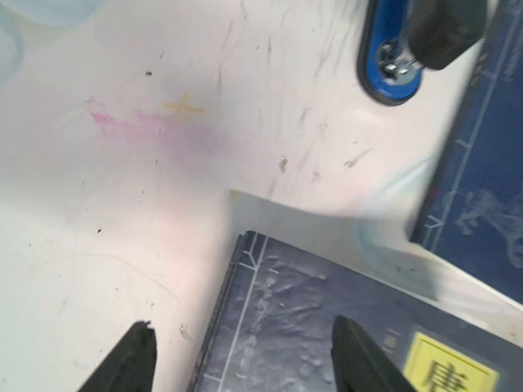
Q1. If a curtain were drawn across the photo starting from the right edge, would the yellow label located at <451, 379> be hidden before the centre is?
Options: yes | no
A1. yes

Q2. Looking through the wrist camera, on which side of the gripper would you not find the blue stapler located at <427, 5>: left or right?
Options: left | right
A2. left

